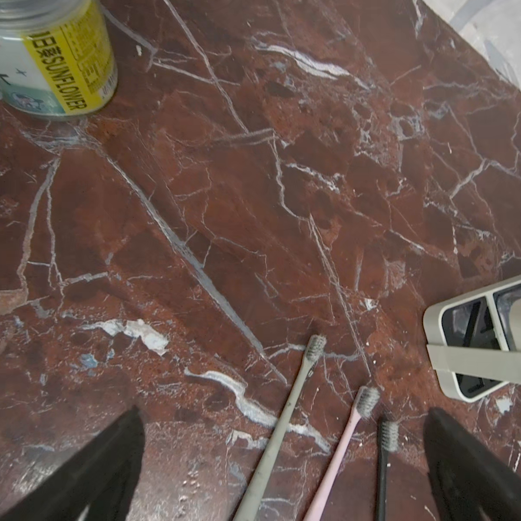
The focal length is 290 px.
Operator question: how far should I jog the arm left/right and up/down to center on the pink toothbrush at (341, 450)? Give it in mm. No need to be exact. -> right: 46 mm; down: 141 mm
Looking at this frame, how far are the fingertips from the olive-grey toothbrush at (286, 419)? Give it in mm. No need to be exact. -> 138 mm
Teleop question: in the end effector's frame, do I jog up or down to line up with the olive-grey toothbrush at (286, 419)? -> down
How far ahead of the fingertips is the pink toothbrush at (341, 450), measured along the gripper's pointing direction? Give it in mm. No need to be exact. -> 78 mm
